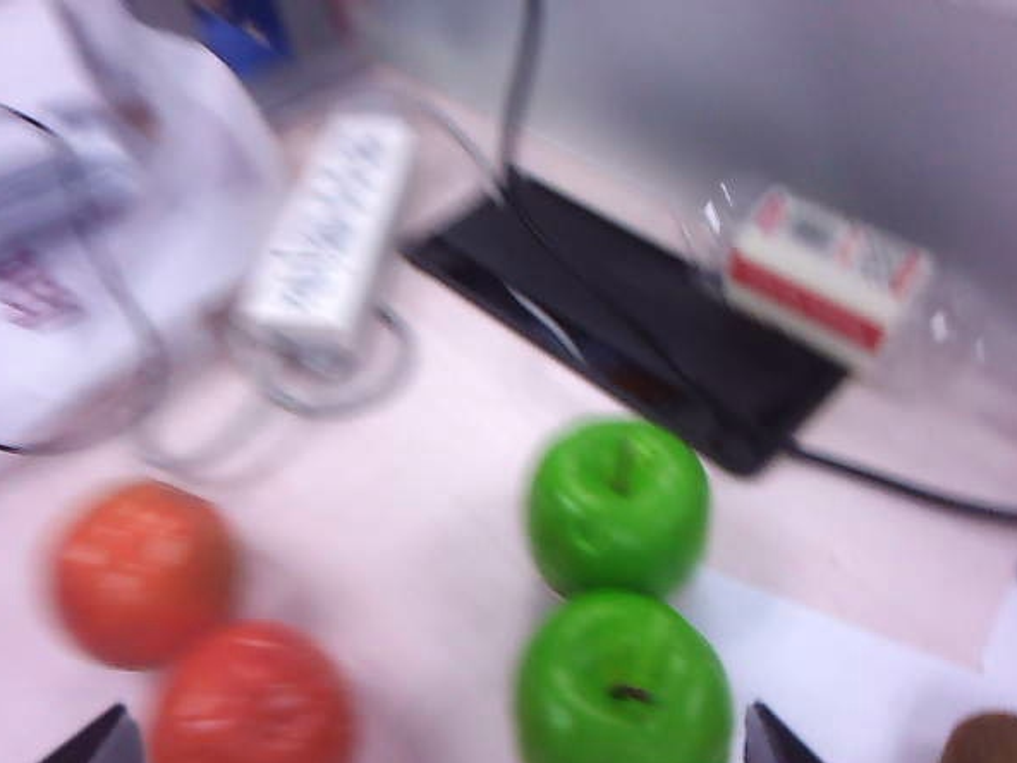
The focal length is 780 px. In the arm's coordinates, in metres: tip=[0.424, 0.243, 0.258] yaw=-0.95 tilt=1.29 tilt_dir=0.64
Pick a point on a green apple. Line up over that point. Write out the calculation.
Green apple: pixel (624, 705)
Spot straight below the gripper: below the image
Offset right in the image ≈ 0.033 m
Offset up in the image ≈ 0.064 m
Image right, in the arm's axes = (cos(yaw), sin(yaw)) = (cos(-0.95), sin(-0.95)) = (0.582, -0.813)
Image up, in the arm's axes = (-sin(yaw), cos(yaw)) = (0.813, 0.582)
Move = offset right × image right + offset up × image up = 0.033 × (0.582, -0.813) + 0.064 × (0.813, 0.582) = (0.071, 0.010) m
Goal = tip + move = (0.424, 0.243) + (0.071, 0.010) = (0.495, 0.253) m
Distance to move = √(0.071² + 0.010²) = 0.072 m
Lined up before the move (within 0.02 m)? 0.072 ≥ 0.02, so no
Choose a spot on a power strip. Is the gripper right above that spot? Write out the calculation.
Power strip: pixel (323, 232)
Spot straight below the gripper: below the image
Offset right in the image ≈ -0.119 m
Offset up in the image ≈ 0.343 m
Image right, in the arm's axes = (cos(yaw), sin(yaw)) = (cos(-0.95), sin(-0.95)) = (0.582, -0.813)
Image up, in the arm's axes = (-sin(yaw), cos(yaw)) = (0.813, 0.582)
Move = offset right × image right + offset up × image up = -0.119 × (0.582, -0.813) + 0.343 × (0.813, 0.582) = (0.210, 0.296) m
Goal = tip + move = (0.424, 0.243) + (0.210, 0.296) = (0.634, 0.539) m
Distance to move = √(0.210² + 0.296²) = 0.363 m
Lined up (within 0.02 m)? 0.363 ≥ 0.02, so no
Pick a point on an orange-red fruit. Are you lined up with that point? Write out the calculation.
Orange-red fruit: pixel (249, 724)
Spot straight below the gripper: below the image
Offset right in the image ≈ -0.089 m
Offset up in the image ≈ 0.058 m
Image right, in the arm's axes = (cos(yaw), sin(yaw)) = (cos(-0.95), sin(-0.95)) = (0.582, -0.813)
Image up, in the arm's axes = (-sin(yaw), cos(yaw)) = (0.813, 0.582)
Move = offset right × image right + offset up × image up = -0.089 × (0.582, -0.813) + 0.058 × (0.813, 0.582) = (-0.005, 0.106) m
Goal = tip + move = (0.424, 0.243) + (-0.005, 0.106) = (0.419, 0.349) m
Distance to move = √((-0.005)² + 0.106²) = 0.106 m
Lined up (within 0.02 m)? 0.106 ≥ 0.02, so no
